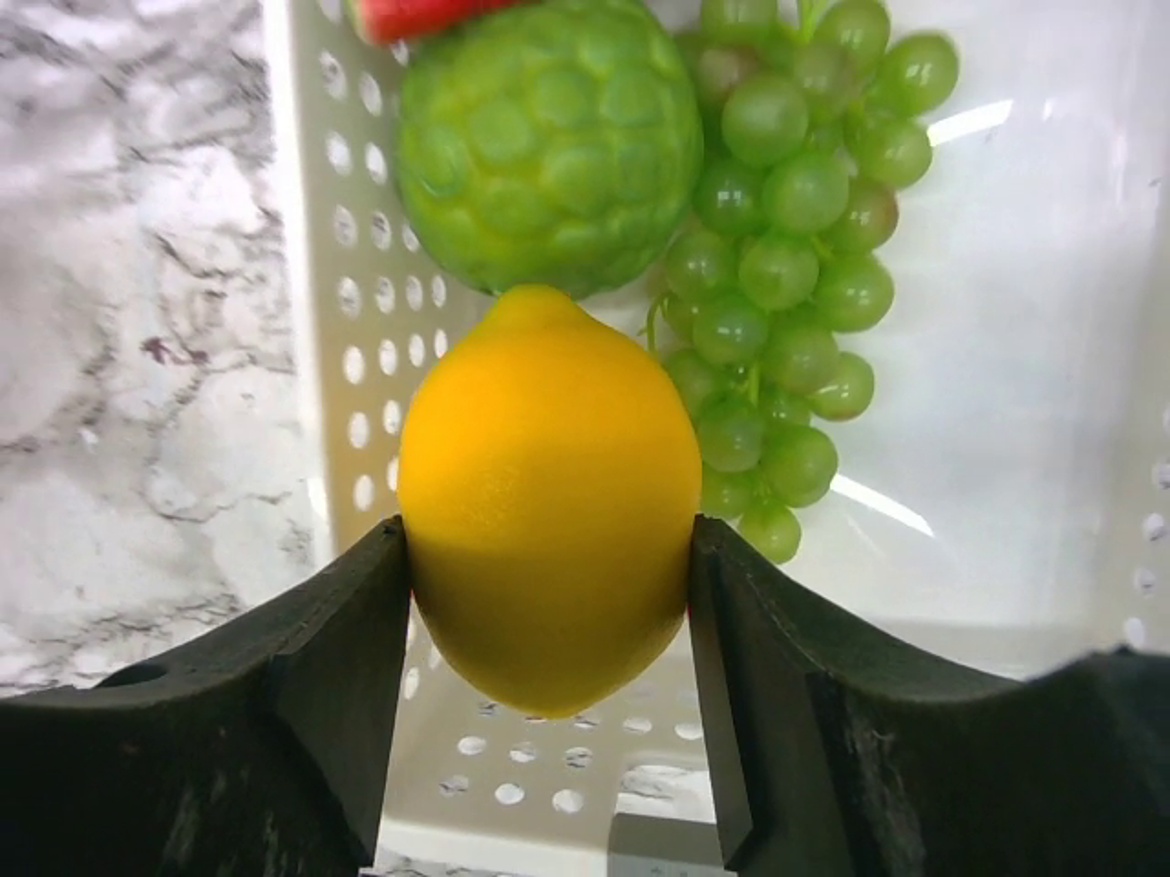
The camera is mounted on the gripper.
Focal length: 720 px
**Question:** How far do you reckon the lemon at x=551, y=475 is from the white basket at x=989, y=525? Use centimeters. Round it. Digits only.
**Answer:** 15

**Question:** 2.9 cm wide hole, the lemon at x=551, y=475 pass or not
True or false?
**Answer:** false

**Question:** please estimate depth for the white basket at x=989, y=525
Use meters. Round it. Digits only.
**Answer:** 0.21

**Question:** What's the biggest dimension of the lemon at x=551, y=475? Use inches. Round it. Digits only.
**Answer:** 3

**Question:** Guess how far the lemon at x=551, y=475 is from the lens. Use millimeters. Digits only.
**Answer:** 122

